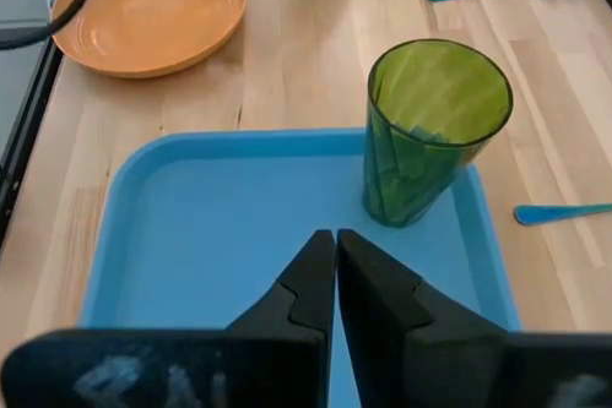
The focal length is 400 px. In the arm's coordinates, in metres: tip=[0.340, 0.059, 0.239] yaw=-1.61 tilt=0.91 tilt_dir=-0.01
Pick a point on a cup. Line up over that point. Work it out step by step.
Cup: at (440, 93)
Going straight down, the gripper lands at: (317, 371)
Offset right in the image ≈ 0.096 m
Offset up in the image ≈ 0.174 m
Image right, in the arm's axes = (cos(yaw), sin(yaw)) = (cos(-1.61), sin(-1.61)) = (-0.039, -0.999)
Image up, in the arm's axes = (-sin(yaw), cos(yaw)) = (0.999, -0.039)
Move = offset right * image right + offset up * image up = 0.096 * (-0.039, -0.999) + 0.174 * (0.999, -0.039) = (0.170, -0.103) m
Goal = tip + move = (0.340, 0.059) + (0.170, -0.103) = (0.510, -0.044) m
Length of the move = sqrt(0.170^2 + (-0.103)^2) = 0.199 m
Lined up before the move (within 0.02 m)? 0.199 >= 0.02, so no
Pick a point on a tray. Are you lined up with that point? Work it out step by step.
Tray: at (222, 200)
Going straight down, the gripper lands at: (317, 371)
Offset right in the image ≈ -0.089 m
Offset up in the image ≈ 0.157 m
Image right, in the arm's axes = (cos(yaw), sin(yaw)) = (cos(-1.61), sin(-1.61)) = (-0.039, -0.999)
Image up, in the arm's axes = (-sin(yaw), cos(yaw)) = (0.999, -0.039)
Move = offset right * image right + offset up * image up = -0.089 * (-0.039, -0.999) + 0.157 * (0.999, -0.039) = (0.160, 0.083) m
Goal = tip + move = (0.340, 0.059) + (0.160, 0.083) = (0.500, 0.142) m
Length of the move = sqrt(0.160^2 + 0.083^2) = 0.180 m
Lined up (within 0.02 m)? 0.180 >= 0.02, so no
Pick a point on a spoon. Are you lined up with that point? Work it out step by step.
Spoon: at (532, 216)
Going straight down, the gripper lands at: (317, 371)
Offset right in the image ≈ 0.209 m
Offset up in the image ≈ 0.132 m
Image right, in the arm's axes = (cos(yaw), sin(yaw)) = (cos(-1.61), sin(-1.61)) = (-0.039, -0.999)
Image up, in the arm's axes = (-sin(yaw), cos(yaw)) = (0.999, -0.039)
Move = offset right * image right + offset up * image up = 0.209 * (-0.039, -0.999) + 0.132 * (0.999, -0.039) = (0.124, -0.214) m
Goal = tip + move = (0.340, 0.059) + (0.124, -0.214) = (0.464, -0.155) m
Length of the move = sqrt(0.124^2 + (-0.214)^2) = 0.247 m
Lined up (within 0.02 m)? 0.247 >= 0.02, so no
